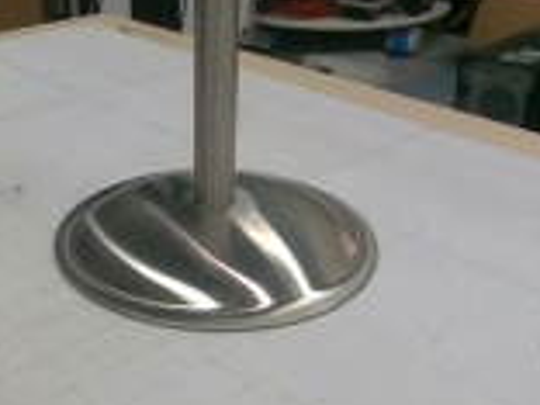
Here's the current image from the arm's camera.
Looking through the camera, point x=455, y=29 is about 3.29 m away.
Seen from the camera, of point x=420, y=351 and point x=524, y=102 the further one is point x=524, y=102.
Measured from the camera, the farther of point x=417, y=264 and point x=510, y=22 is point x=510, y=22.
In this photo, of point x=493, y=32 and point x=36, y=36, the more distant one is point x=493, y=32.
